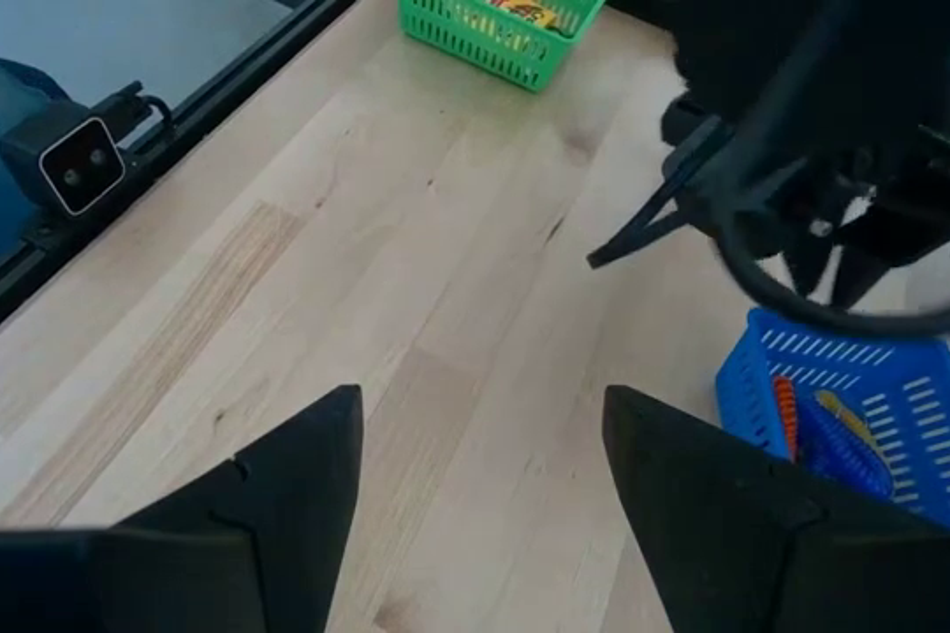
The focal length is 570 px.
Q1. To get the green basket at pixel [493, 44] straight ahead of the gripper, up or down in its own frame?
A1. up

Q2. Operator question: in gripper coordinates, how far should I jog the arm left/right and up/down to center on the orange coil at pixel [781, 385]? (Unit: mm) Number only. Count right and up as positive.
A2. +161, -78

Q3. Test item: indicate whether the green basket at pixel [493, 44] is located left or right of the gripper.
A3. right

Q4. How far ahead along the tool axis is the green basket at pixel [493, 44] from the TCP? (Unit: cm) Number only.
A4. 37.7

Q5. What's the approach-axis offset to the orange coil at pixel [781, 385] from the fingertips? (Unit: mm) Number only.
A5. 157

